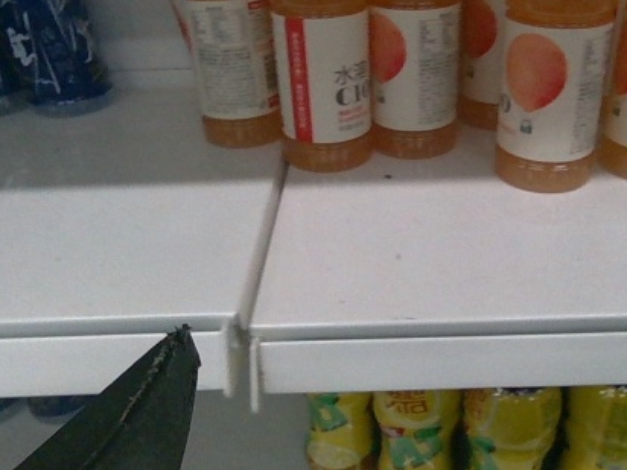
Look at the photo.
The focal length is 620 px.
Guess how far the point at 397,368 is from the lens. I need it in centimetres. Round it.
Close to 29 cm.
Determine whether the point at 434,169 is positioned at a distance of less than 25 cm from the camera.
nope
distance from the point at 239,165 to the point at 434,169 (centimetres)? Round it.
Approximately 13 cm.
